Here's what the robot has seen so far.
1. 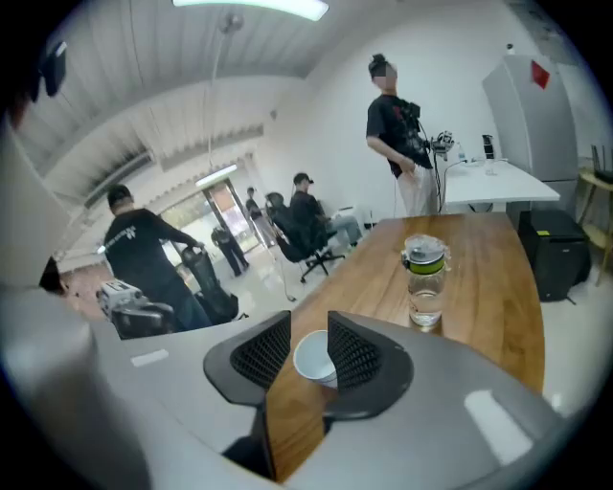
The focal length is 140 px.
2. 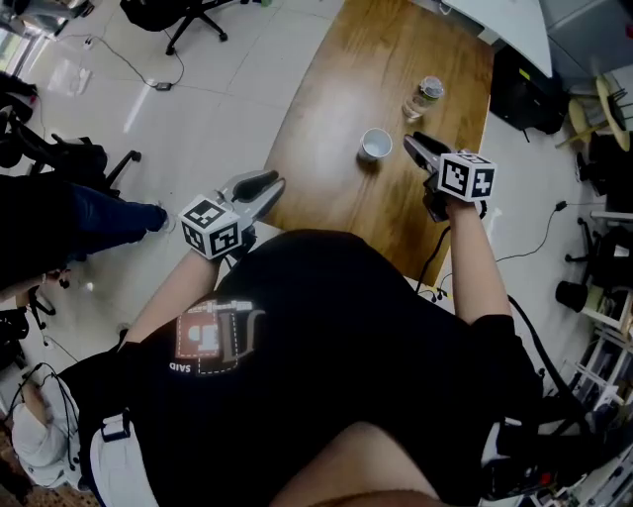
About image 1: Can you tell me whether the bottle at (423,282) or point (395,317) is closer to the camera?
The bottle at (423,282).
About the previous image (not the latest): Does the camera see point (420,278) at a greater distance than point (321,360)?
Nope.
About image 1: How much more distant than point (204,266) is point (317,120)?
About 76.1 cm.
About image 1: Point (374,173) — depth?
About 178.6 cm.
